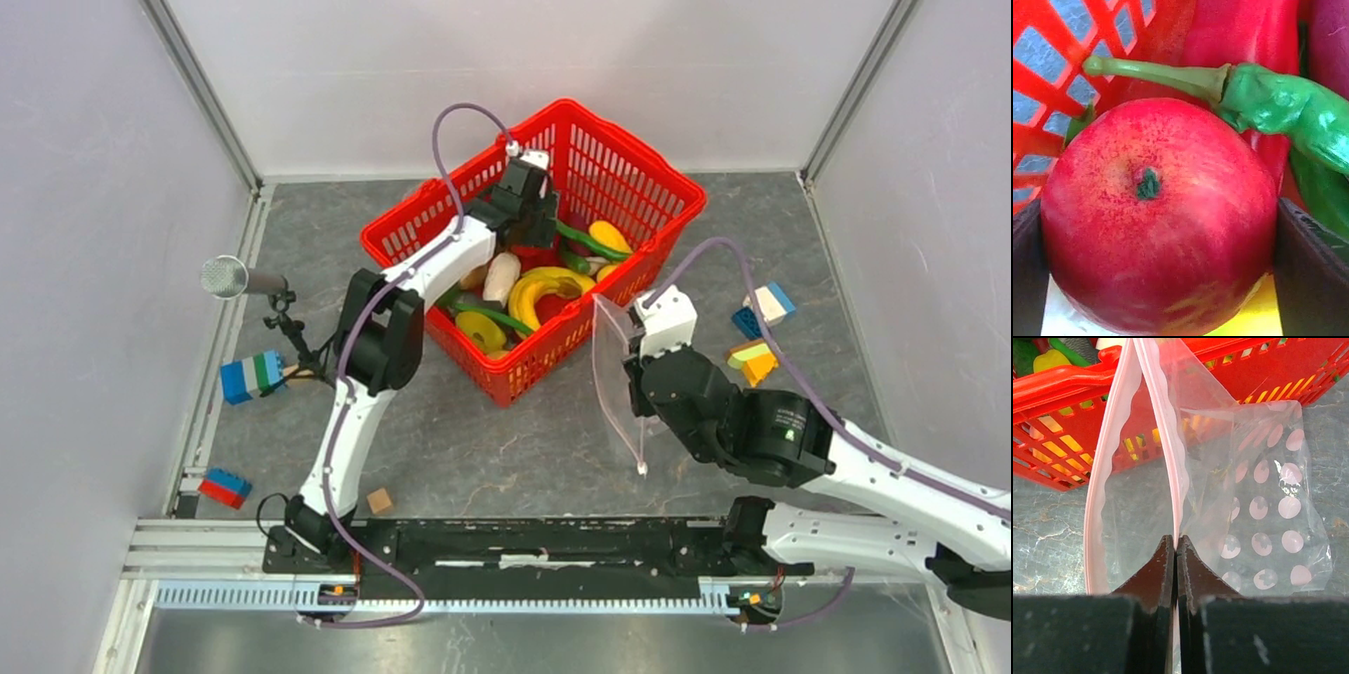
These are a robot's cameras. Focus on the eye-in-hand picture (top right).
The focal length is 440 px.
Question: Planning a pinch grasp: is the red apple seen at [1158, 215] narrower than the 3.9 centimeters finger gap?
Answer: No

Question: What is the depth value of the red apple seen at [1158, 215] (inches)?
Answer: It's about 4.4 inches away.

